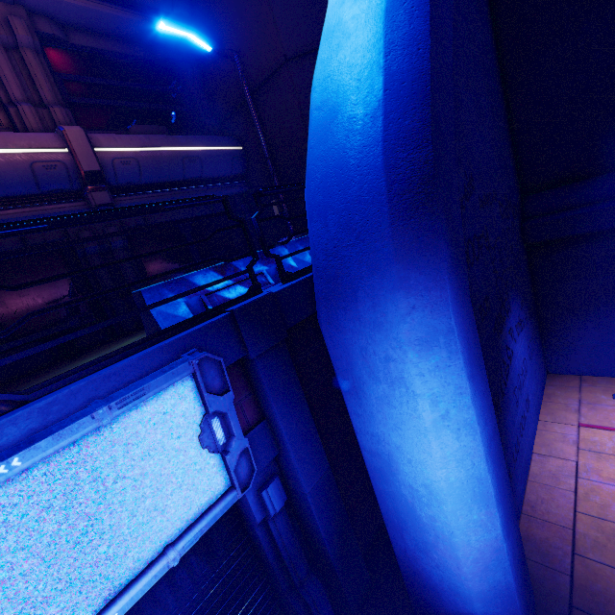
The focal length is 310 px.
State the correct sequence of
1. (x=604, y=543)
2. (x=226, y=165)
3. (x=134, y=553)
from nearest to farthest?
1. (x=134, y=553)
2. (x=604, y=543)
3. (x=226, y=165)

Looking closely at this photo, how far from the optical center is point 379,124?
2699mm

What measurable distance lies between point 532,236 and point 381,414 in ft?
20.4

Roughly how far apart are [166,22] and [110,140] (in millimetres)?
2817

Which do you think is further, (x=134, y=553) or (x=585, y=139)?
(x=585, y=139)

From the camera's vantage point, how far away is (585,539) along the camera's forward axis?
14.2 feet

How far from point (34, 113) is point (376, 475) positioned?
32.4 ft

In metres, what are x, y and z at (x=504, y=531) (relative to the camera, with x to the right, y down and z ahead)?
(2.01, 2.30, 3.15)

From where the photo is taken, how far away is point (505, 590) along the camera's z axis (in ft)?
10.7

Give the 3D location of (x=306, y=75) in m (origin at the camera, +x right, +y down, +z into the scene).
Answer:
(-0.04, -6.07, 8.05)

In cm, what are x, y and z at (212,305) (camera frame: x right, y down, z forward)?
(-126, -3, 410)

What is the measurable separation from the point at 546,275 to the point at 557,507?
4819 millimetres

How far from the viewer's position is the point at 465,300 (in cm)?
288

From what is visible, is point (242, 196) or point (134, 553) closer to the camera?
point (134, 553)

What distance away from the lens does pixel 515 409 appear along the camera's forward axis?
5.22 m

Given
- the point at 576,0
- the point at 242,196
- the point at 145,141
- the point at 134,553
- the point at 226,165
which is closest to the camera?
the point at 134,553

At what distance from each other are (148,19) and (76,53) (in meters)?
2.15

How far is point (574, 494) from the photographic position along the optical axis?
493cm

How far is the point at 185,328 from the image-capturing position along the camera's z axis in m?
3.13

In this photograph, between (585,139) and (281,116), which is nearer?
(585,139)

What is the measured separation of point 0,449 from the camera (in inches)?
78.7

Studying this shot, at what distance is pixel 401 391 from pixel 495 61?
7457 mm

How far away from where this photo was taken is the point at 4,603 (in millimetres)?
1847
